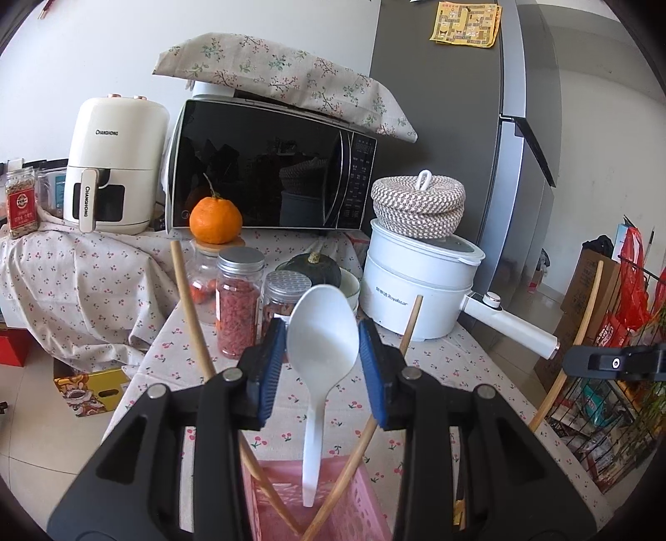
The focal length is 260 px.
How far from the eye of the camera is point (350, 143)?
0.54 metres

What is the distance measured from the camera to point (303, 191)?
54.0 cm

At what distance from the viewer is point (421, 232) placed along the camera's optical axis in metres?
0.38

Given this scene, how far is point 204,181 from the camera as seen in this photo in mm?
419

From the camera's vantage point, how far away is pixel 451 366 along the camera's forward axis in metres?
0.37

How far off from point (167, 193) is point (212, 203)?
0.464ft

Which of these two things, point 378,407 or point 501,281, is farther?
point 501,281

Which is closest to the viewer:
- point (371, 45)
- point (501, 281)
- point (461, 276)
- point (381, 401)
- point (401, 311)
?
point (381, 401)

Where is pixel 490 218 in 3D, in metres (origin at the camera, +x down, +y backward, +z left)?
(-0.103, -0.508, -0.402)

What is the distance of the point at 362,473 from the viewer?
11.7 cm

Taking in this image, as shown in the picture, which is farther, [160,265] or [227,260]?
[160,265]

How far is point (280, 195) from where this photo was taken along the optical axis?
1.700 ft

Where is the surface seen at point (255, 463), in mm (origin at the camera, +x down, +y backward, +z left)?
(111, -105, 36)

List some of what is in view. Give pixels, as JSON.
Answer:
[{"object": "white plastic spoon", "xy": [323, 329]}, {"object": "pink perforated plastic basket", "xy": [346, 504]}]

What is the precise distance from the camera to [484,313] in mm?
375

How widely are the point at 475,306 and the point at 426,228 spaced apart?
0.560 ft

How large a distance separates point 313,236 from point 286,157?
0.725ft

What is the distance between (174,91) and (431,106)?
30.82 inches
